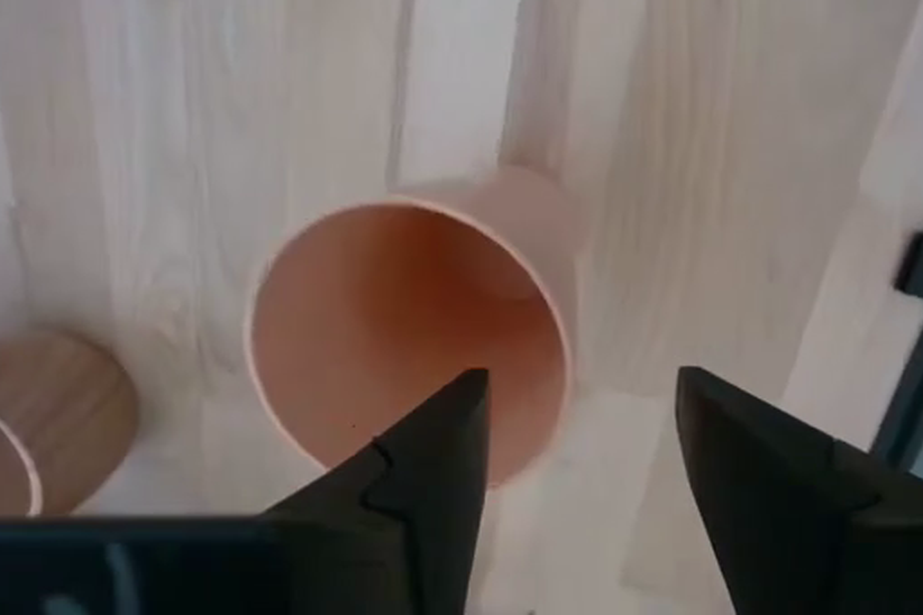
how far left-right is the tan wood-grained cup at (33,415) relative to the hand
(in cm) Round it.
left: 23
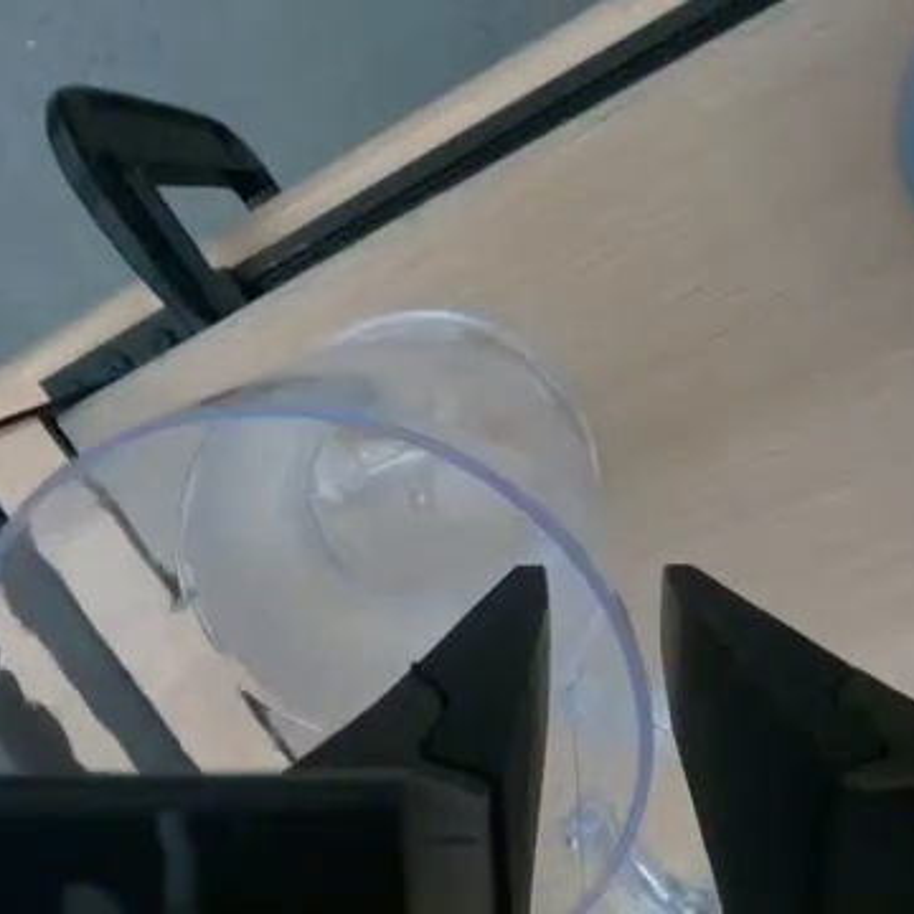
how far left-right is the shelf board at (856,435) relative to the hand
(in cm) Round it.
right: 5
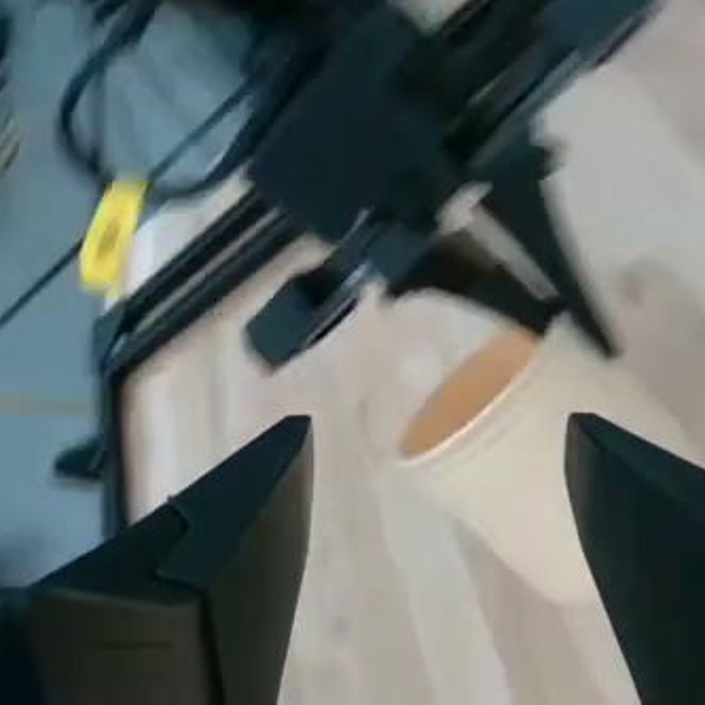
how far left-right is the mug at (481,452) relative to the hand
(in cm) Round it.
right: 2
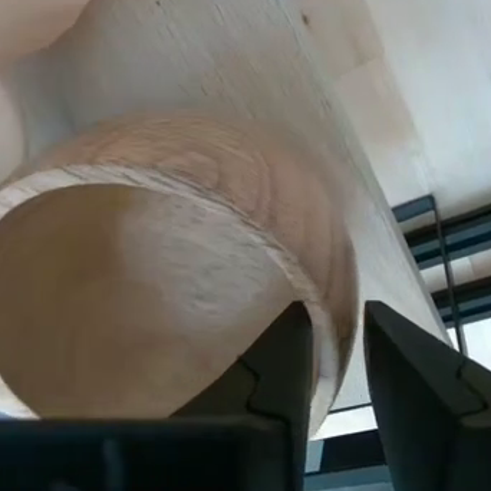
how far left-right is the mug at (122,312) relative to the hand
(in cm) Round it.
left: 6
